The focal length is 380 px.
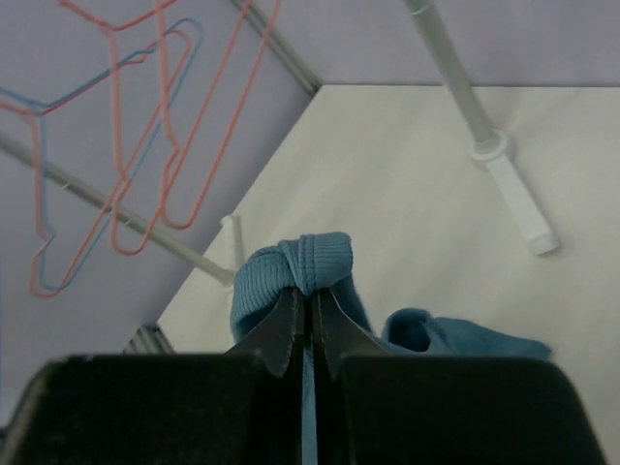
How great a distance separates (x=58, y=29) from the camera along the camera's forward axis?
641 mm

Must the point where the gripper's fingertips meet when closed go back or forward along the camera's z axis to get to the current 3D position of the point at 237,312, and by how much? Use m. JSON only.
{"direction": "back", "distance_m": 0.019}

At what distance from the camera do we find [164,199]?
2.714ft

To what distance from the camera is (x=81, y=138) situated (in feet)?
2.329

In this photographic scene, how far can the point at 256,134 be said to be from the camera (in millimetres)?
931

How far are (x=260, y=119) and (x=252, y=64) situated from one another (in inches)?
4.91

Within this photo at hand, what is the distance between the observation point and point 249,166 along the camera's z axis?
3.105 feet

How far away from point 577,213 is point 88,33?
2.686 feet

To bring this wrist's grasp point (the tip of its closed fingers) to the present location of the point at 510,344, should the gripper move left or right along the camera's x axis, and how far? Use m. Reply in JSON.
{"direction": "right", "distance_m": 0.213}

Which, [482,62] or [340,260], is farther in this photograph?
[482,62]

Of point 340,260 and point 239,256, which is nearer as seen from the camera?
point 340,260

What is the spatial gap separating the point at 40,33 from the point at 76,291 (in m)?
0.484

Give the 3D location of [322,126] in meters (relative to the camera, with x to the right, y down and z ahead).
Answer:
(0.019, -0.252, 0.866)

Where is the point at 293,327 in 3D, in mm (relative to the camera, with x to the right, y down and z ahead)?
(-5, 23, 94)

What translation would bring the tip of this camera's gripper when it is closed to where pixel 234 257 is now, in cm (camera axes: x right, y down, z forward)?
(-16.1, 2.3, 63.5)

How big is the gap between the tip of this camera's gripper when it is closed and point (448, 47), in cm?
38.3

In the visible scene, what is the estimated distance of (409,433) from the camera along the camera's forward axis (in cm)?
3.0

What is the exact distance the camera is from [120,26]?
0.692 metres

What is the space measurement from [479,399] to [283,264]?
10.2cm

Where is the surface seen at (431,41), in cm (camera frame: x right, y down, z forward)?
(12.8, -21.2, 40.8)

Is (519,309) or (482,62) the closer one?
(519,309)

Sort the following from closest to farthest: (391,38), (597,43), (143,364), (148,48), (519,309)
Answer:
(143,364), (519,309), (597,43), (391,38), (148,48)

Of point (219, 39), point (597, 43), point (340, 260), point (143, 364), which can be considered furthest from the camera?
point (219, 39)

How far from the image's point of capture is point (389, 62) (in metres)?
0.734

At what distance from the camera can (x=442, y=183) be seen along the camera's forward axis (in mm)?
584

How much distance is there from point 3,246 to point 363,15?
0.771 m

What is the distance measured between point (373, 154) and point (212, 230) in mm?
449
